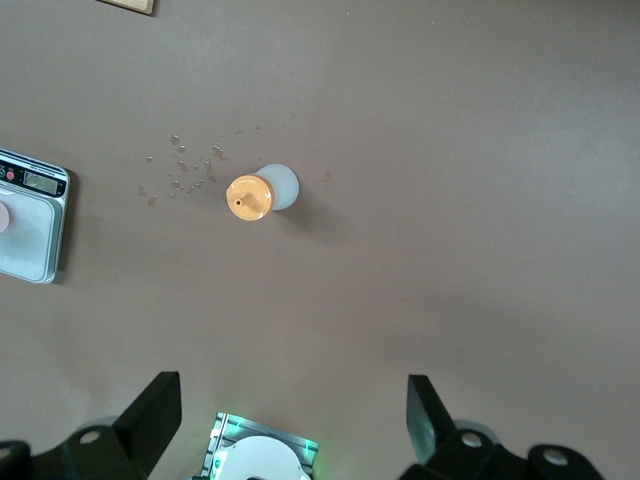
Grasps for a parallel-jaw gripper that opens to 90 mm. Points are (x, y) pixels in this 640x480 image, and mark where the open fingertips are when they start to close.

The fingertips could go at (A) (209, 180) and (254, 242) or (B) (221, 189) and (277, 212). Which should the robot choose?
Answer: B

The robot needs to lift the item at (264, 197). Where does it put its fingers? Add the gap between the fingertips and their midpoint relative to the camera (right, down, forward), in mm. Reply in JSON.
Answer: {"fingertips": [[225, 177], [275, 218]], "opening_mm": 76, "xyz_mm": [-84, -51, 455]}

